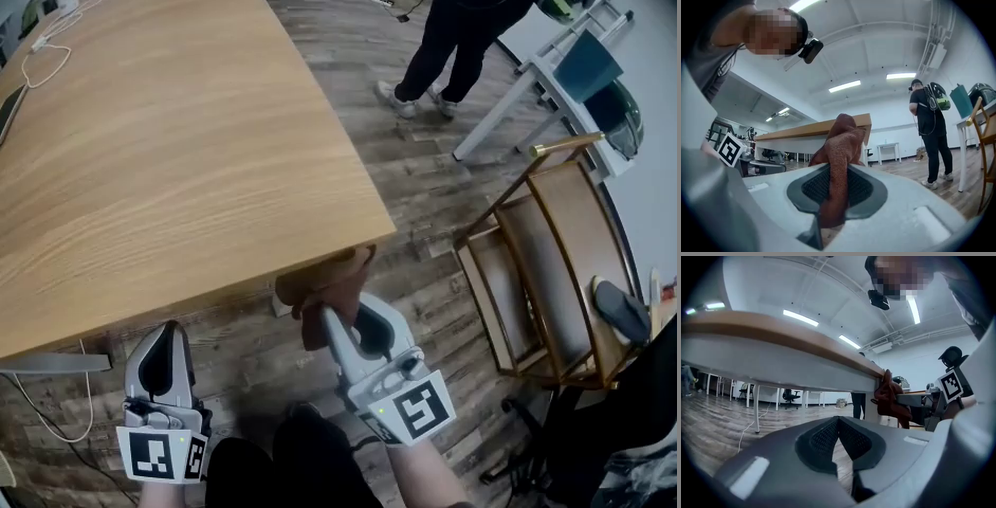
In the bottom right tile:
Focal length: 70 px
Operator: How far off is the white table leg at pixel (872, 407) from the point at (808, 378)?
1) 13.7 cm
2) 5.1 cm
3) 22.5 cm
4) 8.4 cm
Robot: 3
Operator: Depth of the cloth at pixel (890, 400) from the viewer?
1) 17.4 cm
2) 11.7 cm
Robot: 1
Operator: Which is the closer of the two, the white table leg at pixel (872, 407) or the point at (808, 378)?
1) the white table leg at pixel (872, 407)
2) the point at (808, 378)
Robot: 2
Operator: depth from camera for the point at (839, 410)
1) 113.6 cm
2) 73.1 cm
3) 274.5 cm
4) 176.6 cm
Robot: 3
Operator: Distance of the cloth at pixel (890, 400) relative to the point at (839, 410)?
1) 909.0 cm
2) 503.8 cm
3) 1640.0 cm
4) 279.2 cm
Robot: 4
Operator: Which is nearer to the camera, would you say: the point at (884, 357) or the point at (894, 325)?
1) the point at (884, 357)
2) the point at (894, 325)
Robot: 2
Operator: What's the 3D distance the point at (862, 336) to the point at (894, 325)?
1) 68.6 cm
2) 327.7 cm
3) 150.0 cm
Robot: 3
Operator: Which of the two, the point at (839, 377) or the point at (862, 336), is further from the camera?
1) the point at (839, 377)
2) the point at (862, 336)
Robot: 2
